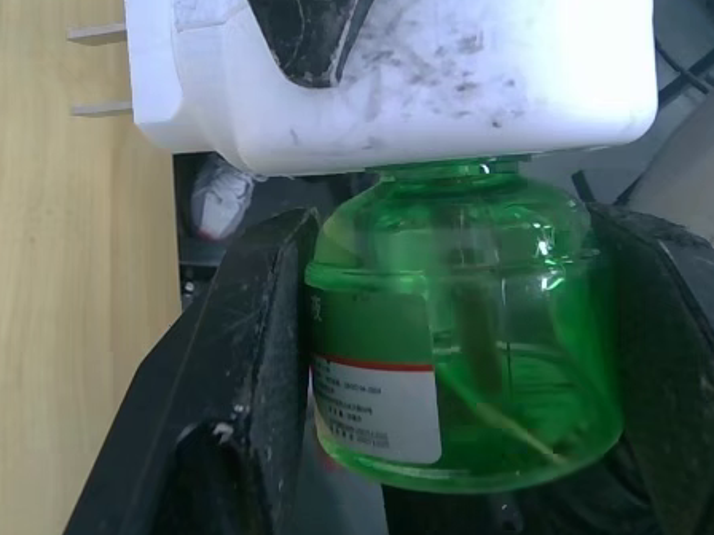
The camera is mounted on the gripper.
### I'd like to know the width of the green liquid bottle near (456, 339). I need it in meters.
0.036 m, roughly.

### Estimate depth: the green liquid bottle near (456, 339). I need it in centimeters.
Its depth is about 7.2 cm.

